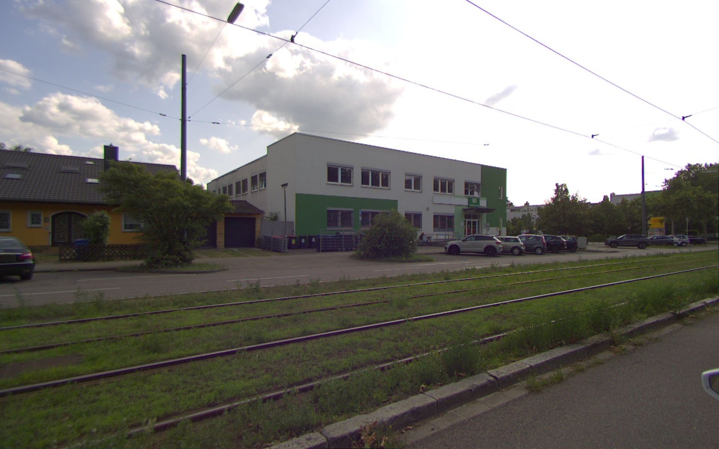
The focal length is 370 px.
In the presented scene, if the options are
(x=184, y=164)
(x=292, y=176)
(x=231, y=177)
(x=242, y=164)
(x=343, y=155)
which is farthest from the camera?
(x=231, y=177)

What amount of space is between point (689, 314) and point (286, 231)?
87.5ft

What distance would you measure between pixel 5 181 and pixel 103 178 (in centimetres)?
1417

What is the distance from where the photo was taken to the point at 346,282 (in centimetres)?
993

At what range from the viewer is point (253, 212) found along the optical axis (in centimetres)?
2849

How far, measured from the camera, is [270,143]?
3429 centimetres

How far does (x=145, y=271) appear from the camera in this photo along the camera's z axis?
14159 mm

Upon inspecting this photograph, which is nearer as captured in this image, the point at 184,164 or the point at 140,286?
the point at 140,286

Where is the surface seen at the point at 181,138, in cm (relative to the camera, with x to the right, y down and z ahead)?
(-1017, -481, 2080)

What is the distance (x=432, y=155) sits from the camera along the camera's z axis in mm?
39676

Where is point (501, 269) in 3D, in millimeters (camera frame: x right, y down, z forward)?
(5093, 1511, 13526)

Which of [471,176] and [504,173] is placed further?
[504,173]

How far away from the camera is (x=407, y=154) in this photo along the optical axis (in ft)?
123

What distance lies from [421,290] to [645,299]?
14.6ft

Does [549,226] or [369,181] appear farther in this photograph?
[549,226]

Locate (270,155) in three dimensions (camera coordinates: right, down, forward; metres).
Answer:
(-8.52, -6.41, 34.34)

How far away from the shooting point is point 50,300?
7.05 m

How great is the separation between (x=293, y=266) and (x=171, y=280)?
233 inches

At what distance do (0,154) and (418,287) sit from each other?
33998mm

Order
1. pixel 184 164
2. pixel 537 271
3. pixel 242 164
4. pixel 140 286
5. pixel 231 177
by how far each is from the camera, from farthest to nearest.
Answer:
pixel 231 177 → pixel 242 164 → pixel 184 164 → pixel 537 271 → pixel 140 286

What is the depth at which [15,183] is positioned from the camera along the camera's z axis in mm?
23376

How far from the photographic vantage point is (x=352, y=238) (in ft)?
77.7

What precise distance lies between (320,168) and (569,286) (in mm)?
24455
